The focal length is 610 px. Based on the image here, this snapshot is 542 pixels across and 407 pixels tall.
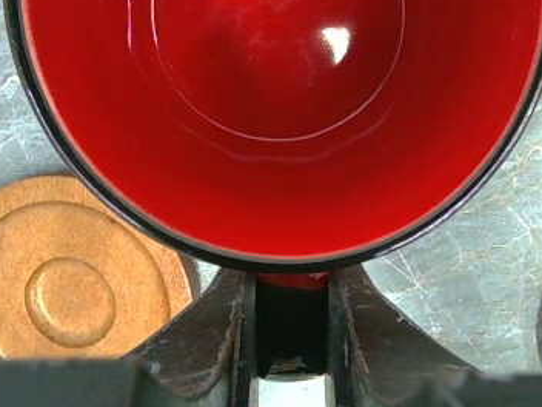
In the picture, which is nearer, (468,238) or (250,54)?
(250,54)

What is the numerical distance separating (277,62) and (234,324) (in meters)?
0.074

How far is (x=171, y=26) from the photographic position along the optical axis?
137mm

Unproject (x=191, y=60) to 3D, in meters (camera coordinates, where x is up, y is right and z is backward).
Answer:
(0.033, -0.018, -0.141)

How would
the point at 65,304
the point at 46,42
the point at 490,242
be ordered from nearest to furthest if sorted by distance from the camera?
the point at 46,42, the point at 490,242, the point at 65,304

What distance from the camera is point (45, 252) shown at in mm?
255

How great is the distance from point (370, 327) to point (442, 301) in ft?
0.530

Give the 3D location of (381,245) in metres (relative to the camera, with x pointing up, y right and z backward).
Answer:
(-0.007, 0.019, -0.105)

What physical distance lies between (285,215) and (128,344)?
0.162 m

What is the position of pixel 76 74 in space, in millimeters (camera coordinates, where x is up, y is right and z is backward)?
(23, -35, -109)

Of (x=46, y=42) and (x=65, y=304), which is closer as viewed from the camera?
(x=46, y=42)

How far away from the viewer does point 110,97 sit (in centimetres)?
11.8

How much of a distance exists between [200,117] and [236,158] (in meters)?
0.013

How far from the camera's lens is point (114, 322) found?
0.259 metres

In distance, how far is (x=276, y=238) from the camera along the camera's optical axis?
114mm

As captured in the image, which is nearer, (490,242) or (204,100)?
(204,100)

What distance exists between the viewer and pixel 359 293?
10.6 cm

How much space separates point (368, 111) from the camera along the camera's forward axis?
14.2 cm

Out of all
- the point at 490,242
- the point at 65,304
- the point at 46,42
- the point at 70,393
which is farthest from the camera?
the point at 65,304

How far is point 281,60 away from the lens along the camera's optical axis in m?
0.145

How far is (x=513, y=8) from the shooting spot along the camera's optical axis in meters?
0.106

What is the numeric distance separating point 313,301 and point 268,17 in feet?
0.241
